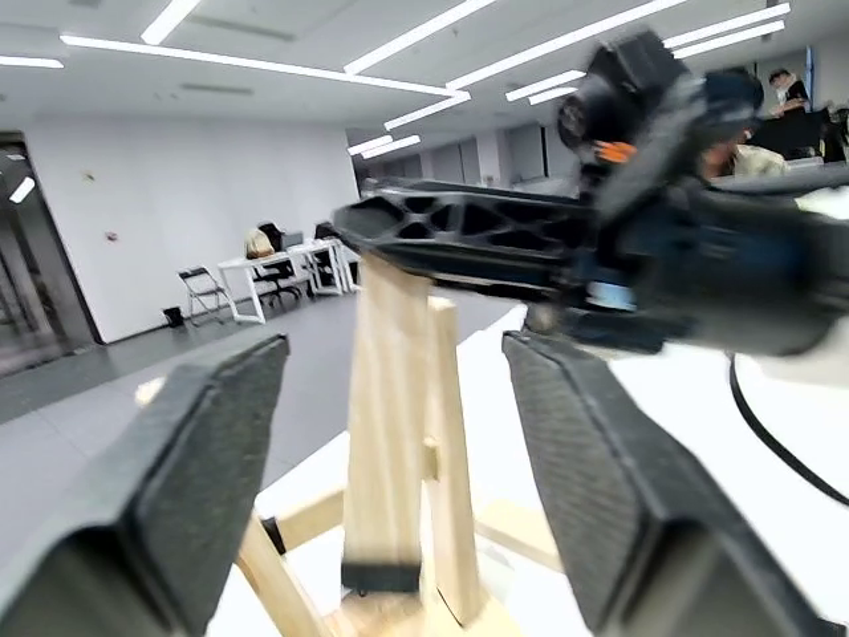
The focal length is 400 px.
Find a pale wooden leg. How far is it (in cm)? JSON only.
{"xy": [395, 437], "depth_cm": 13.9}
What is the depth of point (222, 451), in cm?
7.1
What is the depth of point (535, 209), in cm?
12.9
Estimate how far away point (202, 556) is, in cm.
6.6
